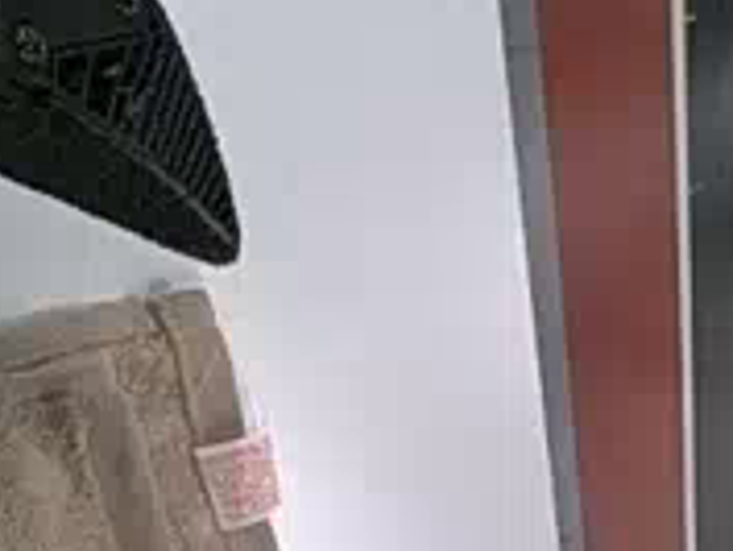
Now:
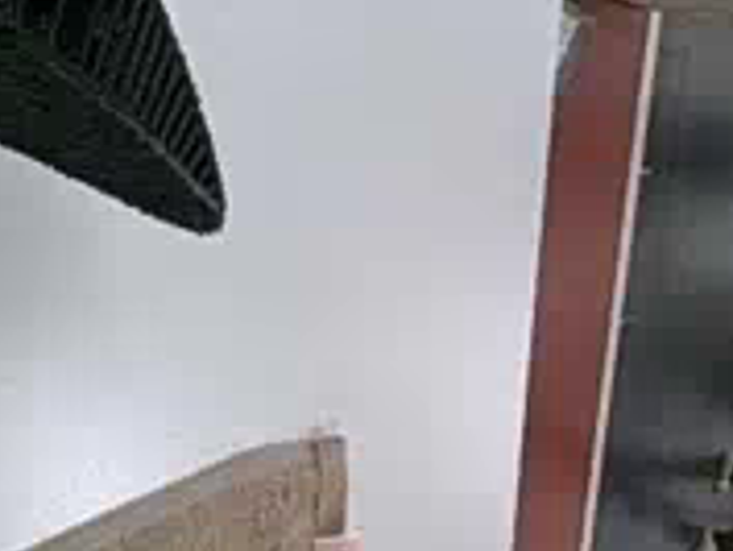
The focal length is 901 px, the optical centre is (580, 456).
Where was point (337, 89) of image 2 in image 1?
out of view
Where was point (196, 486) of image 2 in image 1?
out of view
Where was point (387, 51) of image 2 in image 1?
out of view
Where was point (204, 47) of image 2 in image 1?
out of view
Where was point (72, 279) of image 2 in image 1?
out of view
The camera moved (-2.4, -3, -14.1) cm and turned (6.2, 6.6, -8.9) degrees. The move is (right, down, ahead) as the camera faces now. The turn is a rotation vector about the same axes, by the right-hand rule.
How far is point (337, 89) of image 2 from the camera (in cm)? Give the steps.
In image 1: out of view, so can't triangulate
Depth by eye ≈ 32.4 cm
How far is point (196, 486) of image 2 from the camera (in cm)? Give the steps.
In image 1: out of view, so can't triangulate
Depth by eye ≈ 30.5 cm
